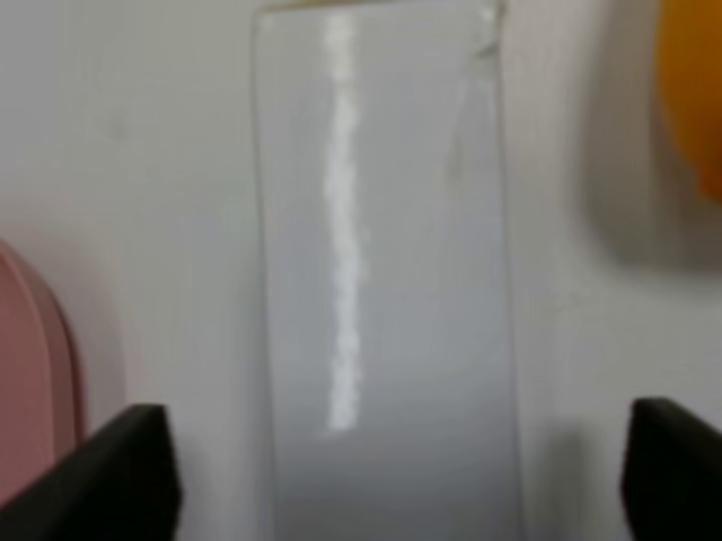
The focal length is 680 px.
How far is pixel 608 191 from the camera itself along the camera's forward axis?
0.521 feet

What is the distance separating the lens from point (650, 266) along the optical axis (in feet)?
0.505

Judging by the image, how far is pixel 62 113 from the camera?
20.8 centimetres

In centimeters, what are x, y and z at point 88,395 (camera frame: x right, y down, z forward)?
(-7.9, 3.8, 20.3)

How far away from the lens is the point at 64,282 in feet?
0.677

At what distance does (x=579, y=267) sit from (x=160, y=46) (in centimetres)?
13.1

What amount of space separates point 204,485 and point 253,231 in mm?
71

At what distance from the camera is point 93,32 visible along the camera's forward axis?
8.08 inches

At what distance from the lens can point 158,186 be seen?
19.8 centimetres

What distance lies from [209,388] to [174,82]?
0.286 ft

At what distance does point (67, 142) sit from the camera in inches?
8.17

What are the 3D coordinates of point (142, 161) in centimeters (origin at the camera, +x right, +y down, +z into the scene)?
(-6.3, -3.0, 20.0)

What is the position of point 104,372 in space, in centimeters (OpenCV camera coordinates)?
(-7.4, 3.1, 20.1)

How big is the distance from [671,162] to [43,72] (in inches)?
7.03

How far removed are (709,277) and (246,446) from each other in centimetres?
12.2

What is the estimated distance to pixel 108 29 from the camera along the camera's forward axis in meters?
0.204

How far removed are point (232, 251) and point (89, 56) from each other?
7.5 centimetres

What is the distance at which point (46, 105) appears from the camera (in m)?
0.210
